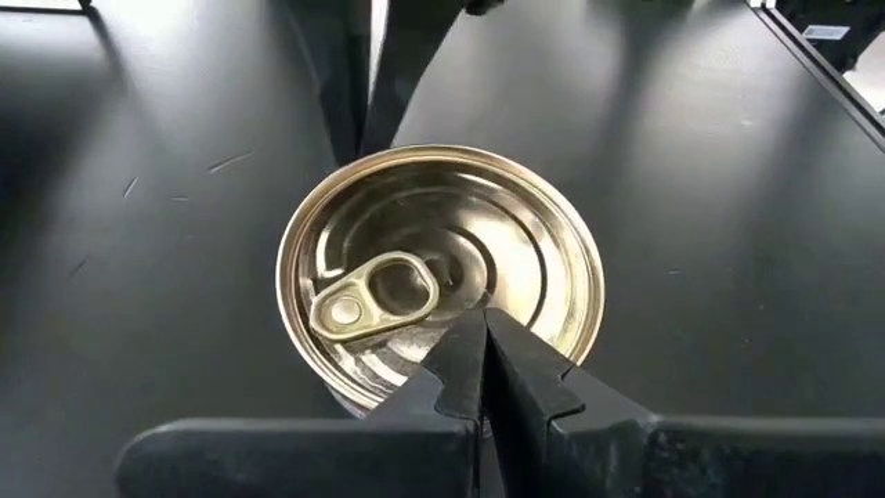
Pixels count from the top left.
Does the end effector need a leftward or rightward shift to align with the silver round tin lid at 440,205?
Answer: left
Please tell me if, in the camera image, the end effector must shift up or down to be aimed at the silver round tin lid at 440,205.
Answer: up
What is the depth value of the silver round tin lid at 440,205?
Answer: 13.0 centimeters
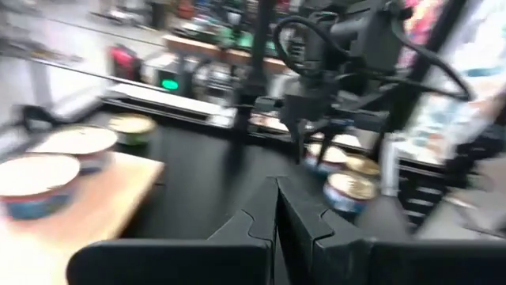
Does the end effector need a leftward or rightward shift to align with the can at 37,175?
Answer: left
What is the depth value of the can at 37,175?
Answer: 31.5 centimeters
